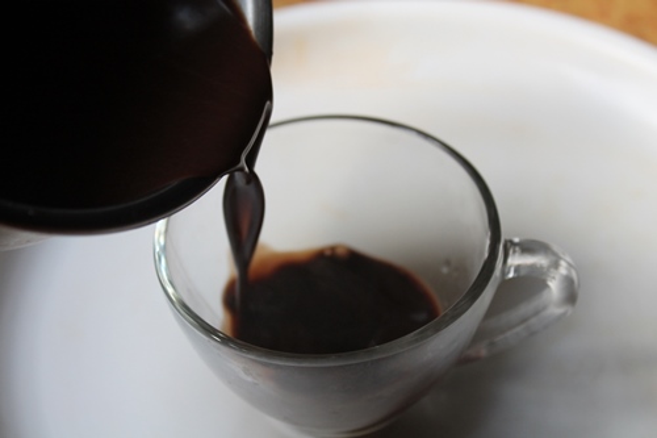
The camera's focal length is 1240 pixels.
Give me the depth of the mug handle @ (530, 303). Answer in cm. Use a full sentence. The distance between the camera and the mug handle @ (530, 303) comes out to 33 cm.
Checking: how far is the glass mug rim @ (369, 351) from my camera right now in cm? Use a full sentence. From the lens, the glass mug rim @ (369, 351) is about 29 cm away.
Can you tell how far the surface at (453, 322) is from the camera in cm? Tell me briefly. The surface at (453, 322) sits 30 cm from the camera.
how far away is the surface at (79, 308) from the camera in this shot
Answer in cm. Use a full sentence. Judging by eye, the surface at (79, 308) is 36 cm from the camera.
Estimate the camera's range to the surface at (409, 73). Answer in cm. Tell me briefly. The depth of the surface at (409, 73) is 42 cm.
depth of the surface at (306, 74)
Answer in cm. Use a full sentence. The z-distance from the camera to the surface at (306, 74) is 42 cm.
